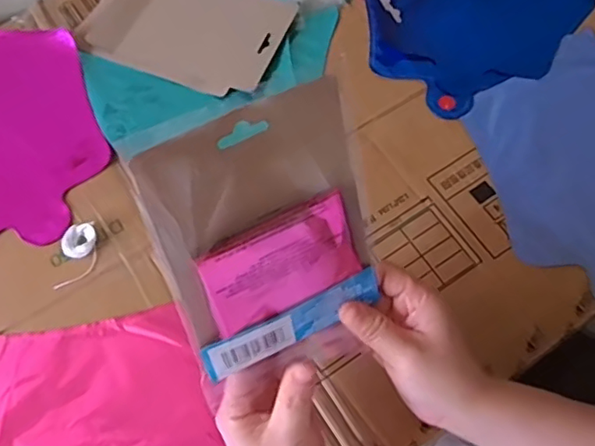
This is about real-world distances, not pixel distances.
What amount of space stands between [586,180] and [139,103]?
420 millimetres

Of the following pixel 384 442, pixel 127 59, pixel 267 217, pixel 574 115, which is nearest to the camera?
pixel 267 217

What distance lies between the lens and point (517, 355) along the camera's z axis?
45.8 centimetres

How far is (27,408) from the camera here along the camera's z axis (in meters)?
0.458

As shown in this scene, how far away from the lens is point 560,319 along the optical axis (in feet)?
1.539

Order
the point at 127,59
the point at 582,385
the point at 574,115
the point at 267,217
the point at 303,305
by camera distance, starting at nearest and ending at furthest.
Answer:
the point at 267,217, the point at 303,305, the point at 574,115, the point at 127,59, the point at 582,385

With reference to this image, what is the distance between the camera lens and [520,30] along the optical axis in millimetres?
601

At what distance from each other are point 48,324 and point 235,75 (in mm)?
274

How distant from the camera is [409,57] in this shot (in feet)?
1.896

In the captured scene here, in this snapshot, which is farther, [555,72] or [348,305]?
[555,72]

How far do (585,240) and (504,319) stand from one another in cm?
10.4

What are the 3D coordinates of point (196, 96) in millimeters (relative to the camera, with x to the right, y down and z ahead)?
(-94, -119, 568)

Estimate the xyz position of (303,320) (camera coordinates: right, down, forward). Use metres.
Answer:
(0.004, 0.058, 0.355)

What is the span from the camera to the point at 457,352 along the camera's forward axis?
36.5 cm

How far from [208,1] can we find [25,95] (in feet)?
0.660

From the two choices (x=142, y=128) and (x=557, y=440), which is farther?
(x=142, y=128)

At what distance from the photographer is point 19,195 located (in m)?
0.540

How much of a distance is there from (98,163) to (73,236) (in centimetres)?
7.7

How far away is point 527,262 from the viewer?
1.600ft

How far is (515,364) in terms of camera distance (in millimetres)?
455

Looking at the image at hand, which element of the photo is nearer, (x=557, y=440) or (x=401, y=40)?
(x=557, y=440)

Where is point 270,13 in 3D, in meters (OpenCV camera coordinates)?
(-0.027, -0.209, 0.597)

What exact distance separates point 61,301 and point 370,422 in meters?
0.264
